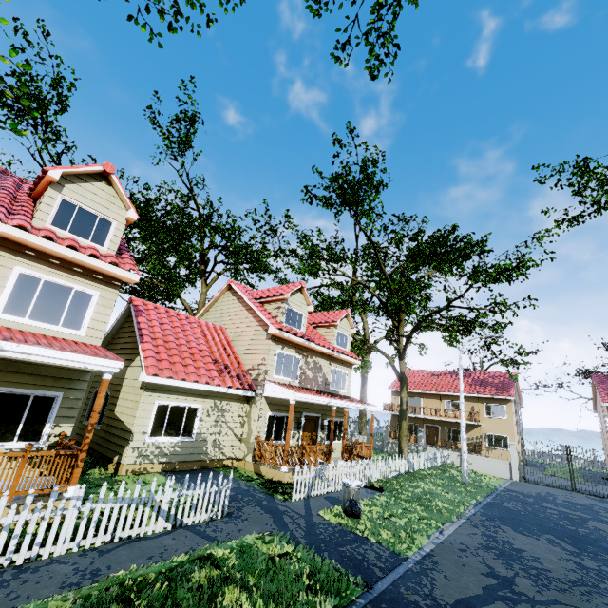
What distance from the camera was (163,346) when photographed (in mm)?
12391

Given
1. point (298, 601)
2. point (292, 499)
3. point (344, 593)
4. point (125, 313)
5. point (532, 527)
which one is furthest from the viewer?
point (125, 313)

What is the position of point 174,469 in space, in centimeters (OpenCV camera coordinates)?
(-491, 628, 1152)

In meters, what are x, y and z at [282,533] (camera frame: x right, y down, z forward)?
(-0.51, 5.47, 7.24)

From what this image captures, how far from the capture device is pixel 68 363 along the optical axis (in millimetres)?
7020

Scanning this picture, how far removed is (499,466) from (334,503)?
745 inches

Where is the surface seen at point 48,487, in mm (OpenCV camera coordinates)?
(-6060, 4367, 7223)

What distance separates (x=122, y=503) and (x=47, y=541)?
1.20m

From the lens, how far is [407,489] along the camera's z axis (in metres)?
13.5

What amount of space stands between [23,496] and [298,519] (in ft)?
21.5

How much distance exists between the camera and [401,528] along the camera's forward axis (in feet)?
29.0

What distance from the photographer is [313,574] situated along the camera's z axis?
5.86 metres

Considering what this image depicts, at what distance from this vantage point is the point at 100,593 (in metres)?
4.63

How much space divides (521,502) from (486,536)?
306 inches

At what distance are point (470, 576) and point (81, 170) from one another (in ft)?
48.3

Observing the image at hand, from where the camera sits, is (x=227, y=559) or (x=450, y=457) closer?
(x=227, y=559)

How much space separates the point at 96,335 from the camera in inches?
362

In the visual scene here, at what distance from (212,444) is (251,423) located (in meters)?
1.90

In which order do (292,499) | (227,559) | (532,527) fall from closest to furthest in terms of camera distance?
(227,559), (292,499), (532,527)

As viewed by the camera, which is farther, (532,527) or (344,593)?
(532,527)

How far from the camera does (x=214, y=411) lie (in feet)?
43.0

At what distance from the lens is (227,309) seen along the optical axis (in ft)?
59.3

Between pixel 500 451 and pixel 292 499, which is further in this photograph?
pixel 500 451
